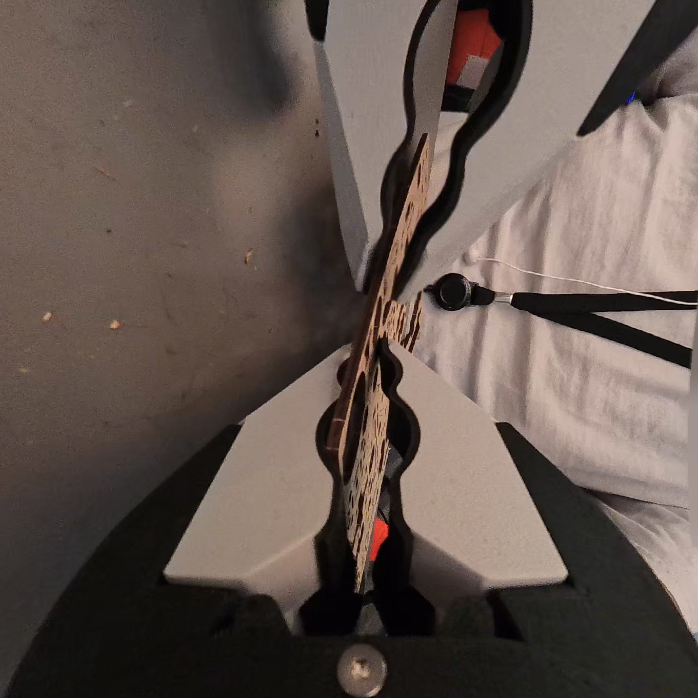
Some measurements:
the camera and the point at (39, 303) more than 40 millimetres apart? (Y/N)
Y
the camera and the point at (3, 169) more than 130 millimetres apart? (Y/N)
N
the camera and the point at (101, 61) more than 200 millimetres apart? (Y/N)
N
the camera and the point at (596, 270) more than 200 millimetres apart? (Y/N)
Y
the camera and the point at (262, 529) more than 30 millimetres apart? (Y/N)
Y
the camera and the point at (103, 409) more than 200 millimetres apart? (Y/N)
N
